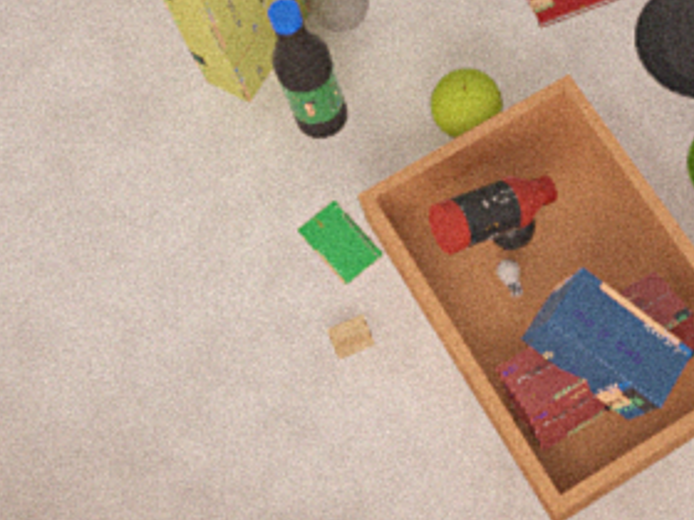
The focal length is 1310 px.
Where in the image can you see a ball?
(340,3)

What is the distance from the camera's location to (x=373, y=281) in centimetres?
139.7

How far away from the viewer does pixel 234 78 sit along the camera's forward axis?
1.43 metres

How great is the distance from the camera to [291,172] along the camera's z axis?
4.765 ft

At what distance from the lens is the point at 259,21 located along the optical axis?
1407 mm

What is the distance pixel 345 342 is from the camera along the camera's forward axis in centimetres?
134.7

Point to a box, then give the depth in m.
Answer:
[608,345], 1.186 m

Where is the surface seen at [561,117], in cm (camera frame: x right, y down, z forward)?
(23.6, -15.6, 141.8)

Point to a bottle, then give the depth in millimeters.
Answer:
(306, 73), 1321 millimeters

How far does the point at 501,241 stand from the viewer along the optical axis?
4.423ft

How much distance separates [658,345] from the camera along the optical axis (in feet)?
3.92

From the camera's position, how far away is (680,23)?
1.44m

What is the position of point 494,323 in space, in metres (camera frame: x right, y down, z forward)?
(0.154, 0.066, 1.359)
